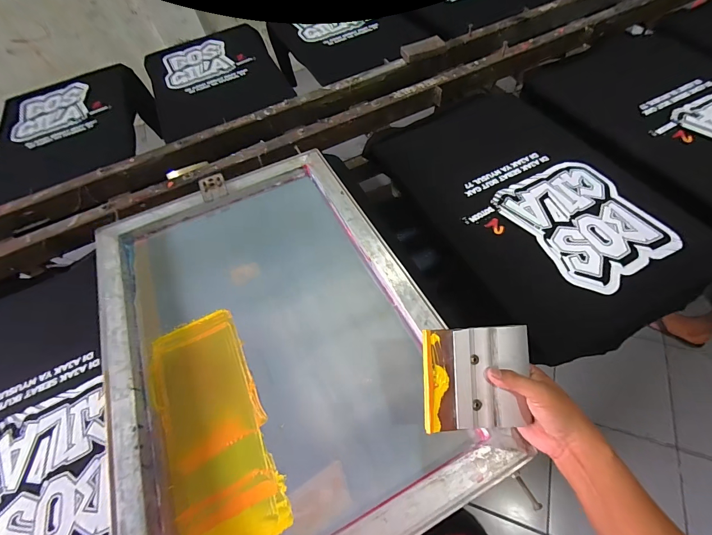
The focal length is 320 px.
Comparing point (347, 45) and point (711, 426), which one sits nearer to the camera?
point (347, 45)

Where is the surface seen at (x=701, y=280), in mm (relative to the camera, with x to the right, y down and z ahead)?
(569, 21, 535)

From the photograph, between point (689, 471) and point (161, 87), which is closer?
point (161, 87)

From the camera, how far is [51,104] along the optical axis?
3.412 ft

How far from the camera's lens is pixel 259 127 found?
847 mm

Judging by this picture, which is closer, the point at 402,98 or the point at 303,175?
the point at 303,175

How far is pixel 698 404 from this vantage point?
4.167 feet

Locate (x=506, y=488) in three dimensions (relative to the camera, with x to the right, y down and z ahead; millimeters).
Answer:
(549, 806, 1186)

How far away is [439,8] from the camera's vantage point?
3.766 ft

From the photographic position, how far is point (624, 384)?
4.165ft

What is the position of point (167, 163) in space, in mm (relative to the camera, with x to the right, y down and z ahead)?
(-465, -257, 800)

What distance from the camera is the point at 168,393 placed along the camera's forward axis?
469mm

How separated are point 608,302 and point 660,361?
3.743ft

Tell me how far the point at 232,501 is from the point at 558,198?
742 millimetres

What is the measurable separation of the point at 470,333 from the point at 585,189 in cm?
49.2

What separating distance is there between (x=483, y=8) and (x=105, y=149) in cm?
137.9

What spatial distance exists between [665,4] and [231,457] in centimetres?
150.5

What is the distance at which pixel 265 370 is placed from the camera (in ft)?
1.59

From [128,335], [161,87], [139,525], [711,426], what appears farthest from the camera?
[711,426]

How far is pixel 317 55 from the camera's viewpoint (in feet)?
3.65

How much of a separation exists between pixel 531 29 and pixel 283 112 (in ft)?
2.52

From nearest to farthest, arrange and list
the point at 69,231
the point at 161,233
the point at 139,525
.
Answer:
the point at 139,525 → the point at 161,233 → the point at 69,231

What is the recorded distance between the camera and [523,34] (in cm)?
94.4
